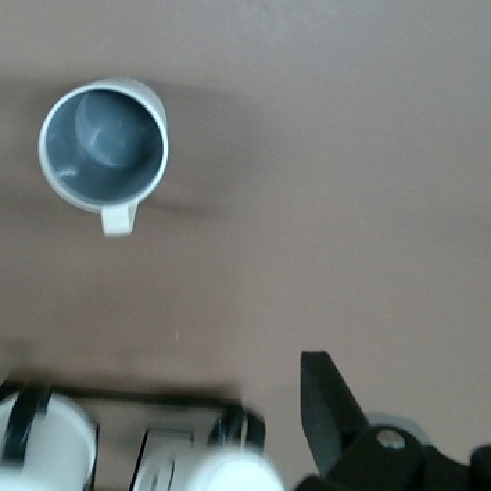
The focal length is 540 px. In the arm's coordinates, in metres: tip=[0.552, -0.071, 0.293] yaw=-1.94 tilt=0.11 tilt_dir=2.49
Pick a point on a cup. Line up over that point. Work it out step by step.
Cup: pixel (106, 131)
Going straight down, the gripper lands at: (172, 163)
Error right in the image: about -0.052 m
Error up in the image: about 0.027 m
Image right, in the arm's axes = (cos(yaw), sin(yaw)) = (cos(-1.94), sin(-1.94)) = (-0.361, -0.933)
Image up, in the arm's axes = (-sin(yaw), cos(yaw)) = (0.933, -0.361)
Move = error right * image right + error up * image up = -0.052 * (-0.361, -0.933) + 0.027 * (0.933, -0.361) = (0.044, 0.039) m
New position = tip + move = (0.552, -0.071) + (0.044, 0.039) = (0.596, -0.032) m
Distance to move = sqrt(0.044^2 + 0.039^2) = 0.059 m
Lined up before the move (within 0.02 m)? 0.059 >= 0.02, so no
